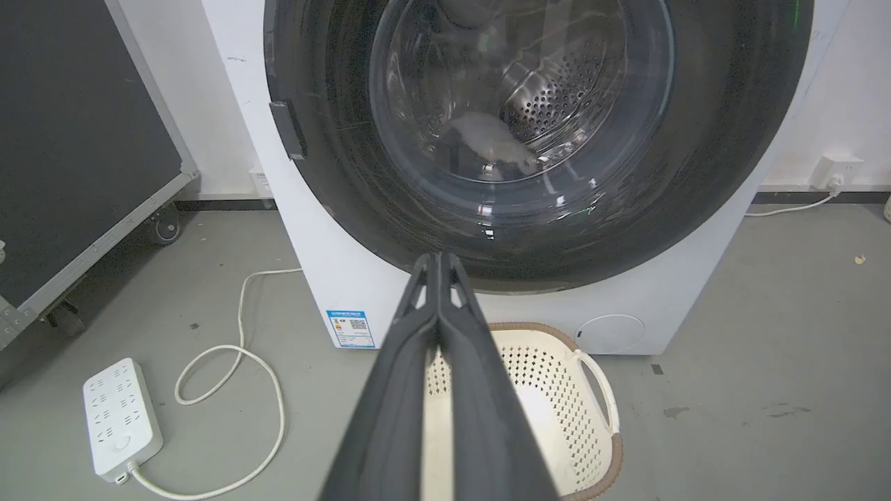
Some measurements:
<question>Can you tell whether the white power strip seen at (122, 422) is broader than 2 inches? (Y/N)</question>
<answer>Y</answer>
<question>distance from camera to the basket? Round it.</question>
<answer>About 19 inches from the camera.</answer>
